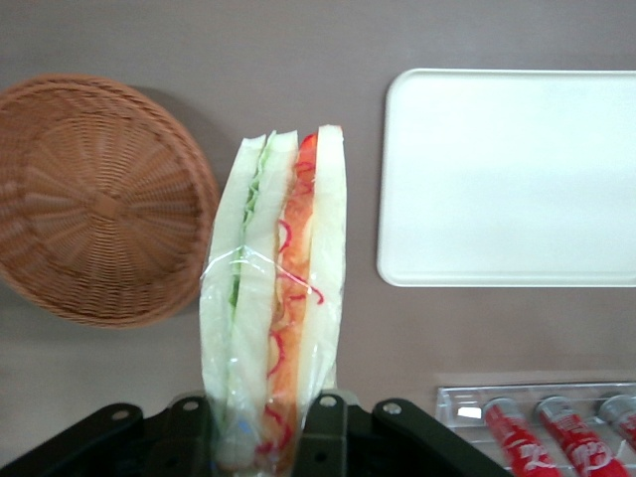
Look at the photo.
Does the camera see the sandwich at [275, 297] at a greater distance than point [468, 410]? no
Which one's further back, point [467, 240] or point [273, 252]? point [467, 240]
how far point [101, 324] from the sandwich at [275, 297]
In cm, please. 43 cm
